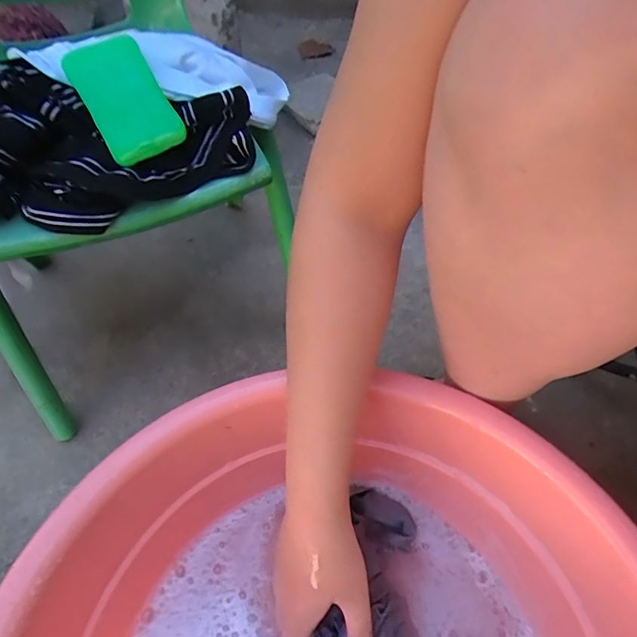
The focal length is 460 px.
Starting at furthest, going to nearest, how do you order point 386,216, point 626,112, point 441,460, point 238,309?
point 238,309, point 441,460, point 386,216, point 626,112

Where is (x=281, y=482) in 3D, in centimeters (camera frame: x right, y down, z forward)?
(-3.7, 16.6, 46.8)

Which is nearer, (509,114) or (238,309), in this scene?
(509,114)

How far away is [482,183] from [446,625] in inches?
15.06

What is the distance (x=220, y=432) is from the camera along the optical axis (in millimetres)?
397

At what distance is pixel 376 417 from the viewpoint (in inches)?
16.78

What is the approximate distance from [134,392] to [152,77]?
364mm

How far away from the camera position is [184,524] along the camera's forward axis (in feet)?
1.357

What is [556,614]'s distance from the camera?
1.229ft

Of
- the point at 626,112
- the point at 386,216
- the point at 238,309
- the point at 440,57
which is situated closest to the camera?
the point at 626,112

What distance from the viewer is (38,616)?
0.305m

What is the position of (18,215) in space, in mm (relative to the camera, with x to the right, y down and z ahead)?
(-240, -83, 370)

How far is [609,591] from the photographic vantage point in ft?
1.091

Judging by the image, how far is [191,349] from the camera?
618 millimetres

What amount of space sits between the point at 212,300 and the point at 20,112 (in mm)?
350

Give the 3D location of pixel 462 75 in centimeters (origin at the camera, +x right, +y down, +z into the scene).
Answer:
(5.5, -9.3, 17.7)

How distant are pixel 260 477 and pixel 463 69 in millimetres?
388

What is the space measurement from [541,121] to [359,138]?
122 millimetres

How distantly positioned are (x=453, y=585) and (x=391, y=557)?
0.059m

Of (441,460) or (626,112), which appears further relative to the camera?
(441,460)

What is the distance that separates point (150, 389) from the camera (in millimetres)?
582

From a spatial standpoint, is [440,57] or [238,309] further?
[238,309]

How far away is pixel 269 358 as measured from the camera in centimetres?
61.1
